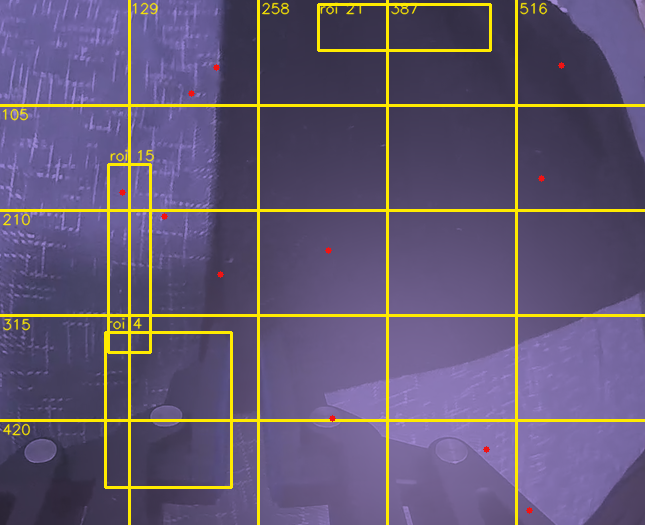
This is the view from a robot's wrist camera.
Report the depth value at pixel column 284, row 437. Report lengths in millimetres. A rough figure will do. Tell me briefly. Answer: Maybe 76 mm.
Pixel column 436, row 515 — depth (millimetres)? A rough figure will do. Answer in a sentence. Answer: That's 62 mm.
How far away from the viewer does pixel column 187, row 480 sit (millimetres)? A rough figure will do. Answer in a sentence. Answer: It's roughly 64 mm from the lens.
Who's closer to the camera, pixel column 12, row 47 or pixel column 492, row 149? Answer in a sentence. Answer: Pixel column 12, row 47 is the nearer one.
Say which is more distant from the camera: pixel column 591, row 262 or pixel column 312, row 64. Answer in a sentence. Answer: That would be pixel column 591, row 262.
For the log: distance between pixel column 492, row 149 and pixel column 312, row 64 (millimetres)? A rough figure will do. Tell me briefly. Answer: Estimated: 99 mm.
